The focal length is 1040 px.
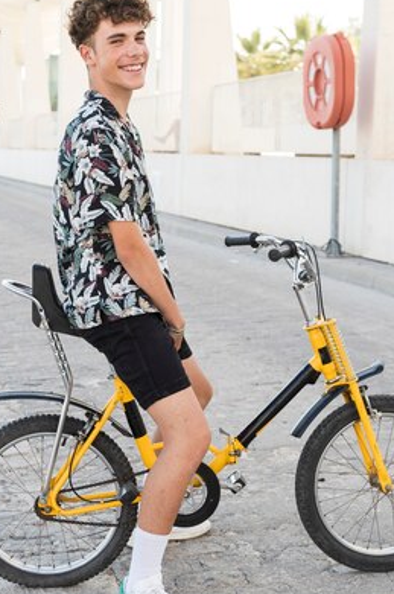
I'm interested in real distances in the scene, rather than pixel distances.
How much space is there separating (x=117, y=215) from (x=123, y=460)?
0.88 m

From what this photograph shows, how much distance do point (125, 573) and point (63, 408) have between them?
701 millimetres

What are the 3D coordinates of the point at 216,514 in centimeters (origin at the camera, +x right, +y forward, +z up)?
(8, 426, -88)

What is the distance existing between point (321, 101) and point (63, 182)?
34.2ft

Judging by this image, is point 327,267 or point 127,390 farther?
point 327,267

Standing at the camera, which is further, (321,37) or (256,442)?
(321,37)

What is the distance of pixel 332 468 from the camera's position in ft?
11.6

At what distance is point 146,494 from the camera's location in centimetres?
321

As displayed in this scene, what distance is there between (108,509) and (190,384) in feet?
1.83

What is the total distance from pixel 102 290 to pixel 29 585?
3.67 ft

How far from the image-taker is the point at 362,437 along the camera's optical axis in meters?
3.55

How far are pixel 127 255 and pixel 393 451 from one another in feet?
4.08

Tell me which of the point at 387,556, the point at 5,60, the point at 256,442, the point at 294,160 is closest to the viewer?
the point at 387,556

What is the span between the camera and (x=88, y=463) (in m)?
3.46

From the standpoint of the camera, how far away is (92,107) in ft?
10.1

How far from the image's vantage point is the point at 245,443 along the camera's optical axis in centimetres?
351

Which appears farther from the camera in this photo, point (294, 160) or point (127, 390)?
point (294, 160)

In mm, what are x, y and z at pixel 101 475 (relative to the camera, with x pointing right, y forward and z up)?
(-317, 3442, -591)

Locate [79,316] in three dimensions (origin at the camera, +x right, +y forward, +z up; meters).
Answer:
(-0.36, 3.15, -0.06)

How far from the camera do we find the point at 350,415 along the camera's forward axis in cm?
351

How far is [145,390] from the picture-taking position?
3123 millimetres

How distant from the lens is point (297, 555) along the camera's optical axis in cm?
381

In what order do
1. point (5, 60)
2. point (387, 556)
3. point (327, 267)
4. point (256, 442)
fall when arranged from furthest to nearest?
point (5, 60) > point (327, 267) > point (256, 442) > point (387, 556)
